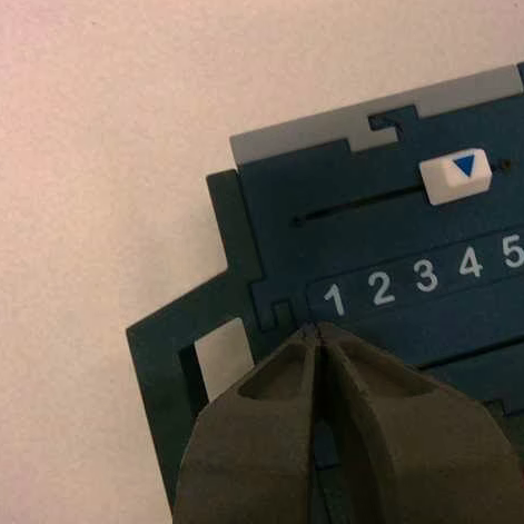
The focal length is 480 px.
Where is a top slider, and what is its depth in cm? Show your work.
Location: (455, 175)
Endpoints: (424, 185), (490, 166)
Apparent size = sqrt((490 - 424)**2 + (185 - 166)**2) = 69 px
True size ~ 1.9 cm
Depth = focal length * true size / apparent size = 480 * 1.9 / 69 = 13.2 cm
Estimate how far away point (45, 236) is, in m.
0.243
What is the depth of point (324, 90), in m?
0.248
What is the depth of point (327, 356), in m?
0.120
